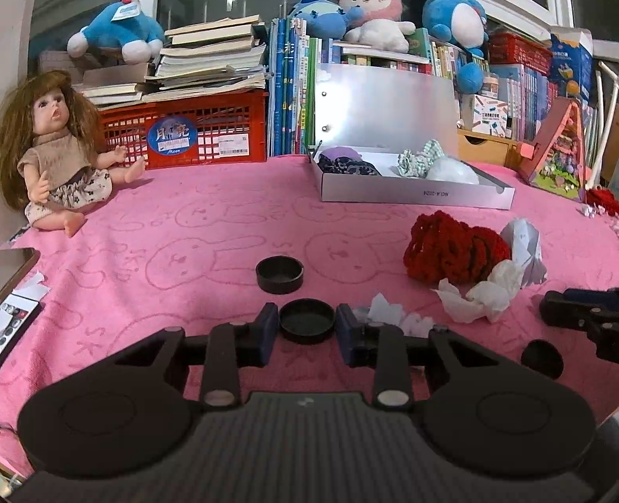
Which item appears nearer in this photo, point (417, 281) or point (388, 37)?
point (417, 281)

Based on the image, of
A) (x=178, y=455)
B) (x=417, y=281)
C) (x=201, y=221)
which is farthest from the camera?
(x=201, y=221)

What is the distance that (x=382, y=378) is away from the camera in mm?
70

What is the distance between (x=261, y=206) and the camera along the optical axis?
33.9 centimetres

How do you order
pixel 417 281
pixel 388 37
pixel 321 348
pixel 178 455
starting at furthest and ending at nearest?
1. pixel 388 37
2. pixel 417 281
3. pixel 321 348
4. pixel 178 455

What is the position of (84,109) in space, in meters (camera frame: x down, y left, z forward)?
(-0.217, 0.349, 0.316)

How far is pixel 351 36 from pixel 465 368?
2.471 feet

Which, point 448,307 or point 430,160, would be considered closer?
point 448,307

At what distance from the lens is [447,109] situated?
0.548 meters

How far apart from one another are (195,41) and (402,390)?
0.602 m

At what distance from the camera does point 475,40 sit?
1.788ft

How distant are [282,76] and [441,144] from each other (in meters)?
0.365

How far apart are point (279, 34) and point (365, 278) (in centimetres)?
51.0

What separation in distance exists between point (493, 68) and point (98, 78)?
102.6cm

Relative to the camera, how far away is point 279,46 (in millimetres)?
470

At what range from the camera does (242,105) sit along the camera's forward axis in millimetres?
498

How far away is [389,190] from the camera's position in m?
0.353

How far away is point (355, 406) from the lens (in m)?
0.058

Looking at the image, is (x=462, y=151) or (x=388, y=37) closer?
(x=388, y=37)

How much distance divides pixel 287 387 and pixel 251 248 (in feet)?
0.467

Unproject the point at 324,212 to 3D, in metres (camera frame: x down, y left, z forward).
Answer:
(-0.044, -0.016, 0.329)

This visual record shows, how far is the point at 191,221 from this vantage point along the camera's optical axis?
29.9cm

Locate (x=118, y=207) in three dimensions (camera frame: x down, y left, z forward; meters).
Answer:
(-0.058, 0.260, 0.335)
